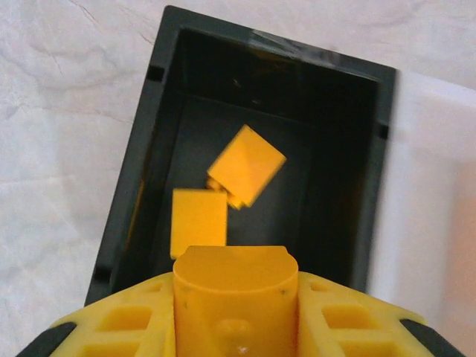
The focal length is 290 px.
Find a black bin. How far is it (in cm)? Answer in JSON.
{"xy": [387, 142], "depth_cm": 14.0}
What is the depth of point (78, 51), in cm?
20.4
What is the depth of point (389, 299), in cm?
13.2
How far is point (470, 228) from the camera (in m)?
0.21
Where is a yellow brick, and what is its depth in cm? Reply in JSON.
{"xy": [198, 222], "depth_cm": 16.8}
